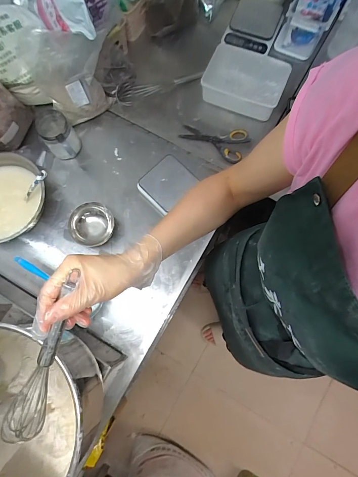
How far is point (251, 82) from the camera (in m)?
0.79
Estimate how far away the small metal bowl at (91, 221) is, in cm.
73.8
